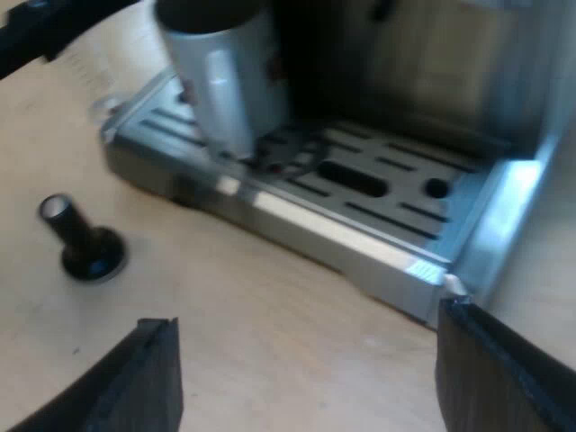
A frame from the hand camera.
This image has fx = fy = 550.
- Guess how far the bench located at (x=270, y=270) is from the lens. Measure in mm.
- 405mm
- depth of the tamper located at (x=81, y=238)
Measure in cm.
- 40.7cm
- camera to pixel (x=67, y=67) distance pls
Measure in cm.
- 51.3cm
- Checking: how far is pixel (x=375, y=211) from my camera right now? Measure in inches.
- 14.1in
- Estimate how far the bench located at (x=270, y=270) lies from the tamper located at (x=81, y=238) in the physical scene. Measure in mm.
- 141mm
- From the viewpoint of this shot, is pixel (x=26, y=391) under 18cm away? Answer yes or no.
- no
